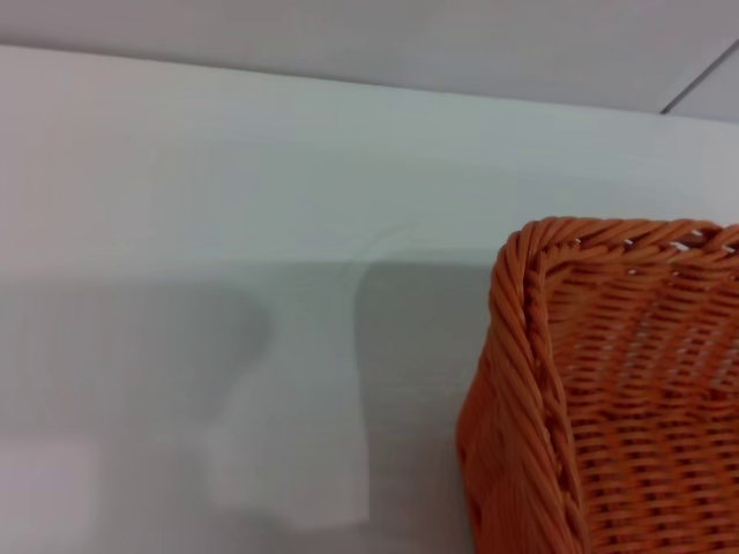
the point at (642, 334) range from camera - 28.5 cm
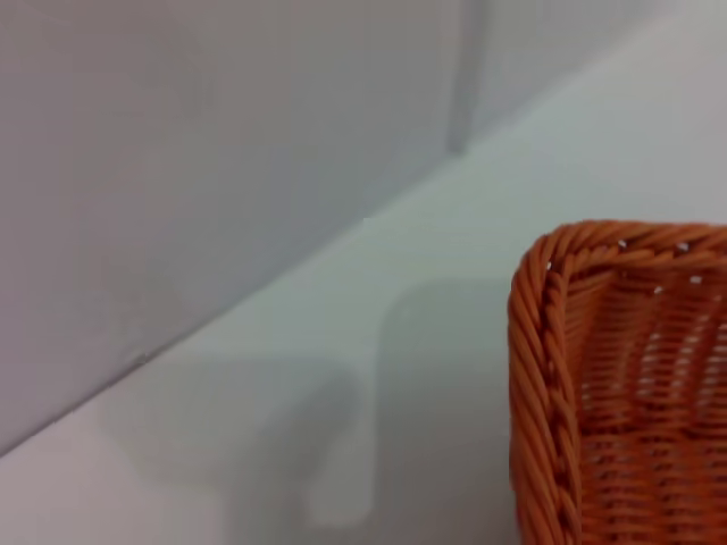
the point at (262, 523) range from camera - 27.7 cm
